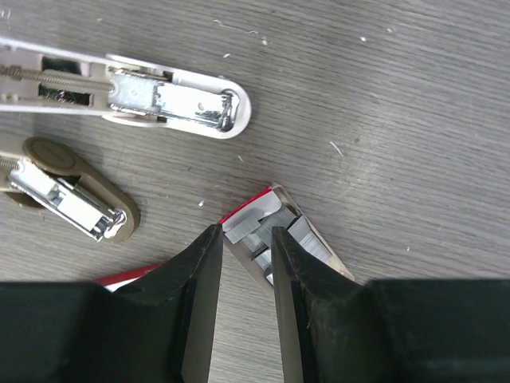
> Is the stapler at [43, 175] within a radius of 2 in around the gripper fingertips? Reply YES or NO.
NO
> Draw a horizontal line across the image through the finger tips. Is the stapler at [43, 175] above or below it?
above
